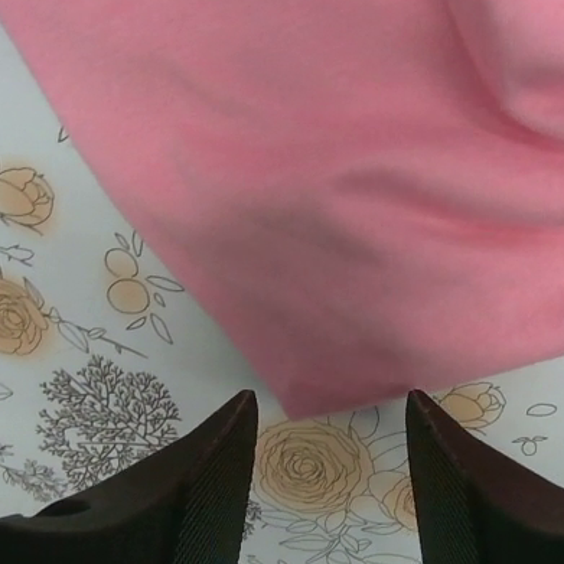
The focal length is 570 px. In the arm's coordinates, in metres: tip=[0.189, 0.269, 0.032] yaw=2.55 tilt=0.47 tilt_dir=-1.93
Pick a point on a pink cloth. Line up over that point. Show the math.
Pink cloth: at (429, 183)
Where the gripper would land: (338, 369)
Offset right in the picture ≈ 0.022 m
Offset up in the picture ≈ 0.055 m
Picture right, in the arm's axes = (cos(yaw), sin(yaw)) = (cos(2.55), sin(2.55)) = (-0.830, 0.558)
Picture up, in the arm's axes = (-sin(yaw), cos(yaw)) = (-0.558, -0.830)
Move = offset right × picture right + offset up × picture up = 0.022 × (-0.830, 0.558) + 0.055 × (-0.558, -0.830) = (-0.049, -0.033) m
New position = tip + move = (0.189, 0.269) + (-0.049, -0.033) = (0.140, 0.236) m
Distance to move = √((-0.049)² + (-0.033)²) = 0.059 m
Lined up before the move (within 0.02 m)? 0.059 ≥ 0.02, so no
